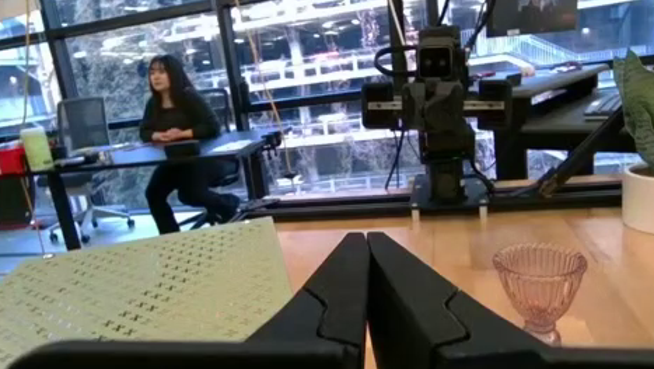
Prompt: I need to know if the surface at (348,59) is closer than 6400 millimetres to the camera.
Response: yes

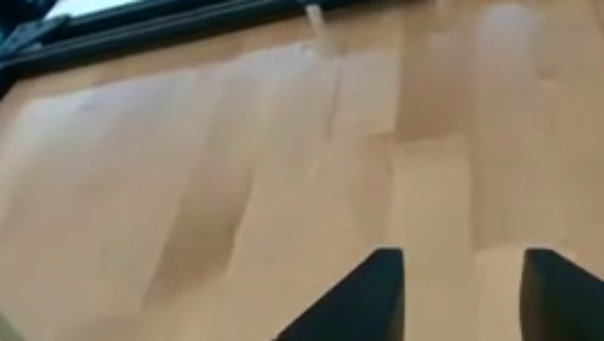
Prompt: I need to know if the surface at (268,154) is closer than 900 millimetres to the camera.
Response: yes

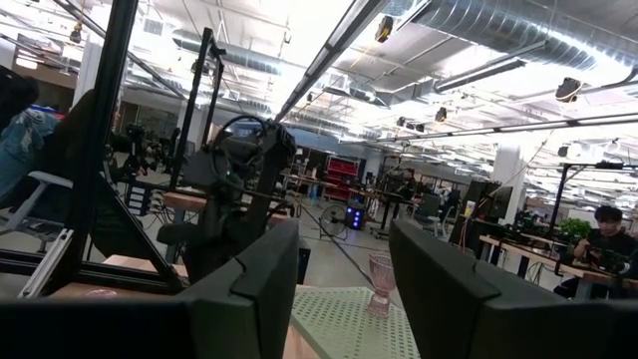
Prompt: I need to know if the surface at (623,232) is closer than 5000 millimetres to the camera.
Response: yes

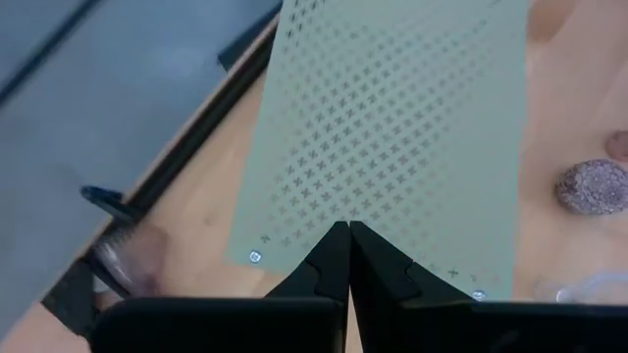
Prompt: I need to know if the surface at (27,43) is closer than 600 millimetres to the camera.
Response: no

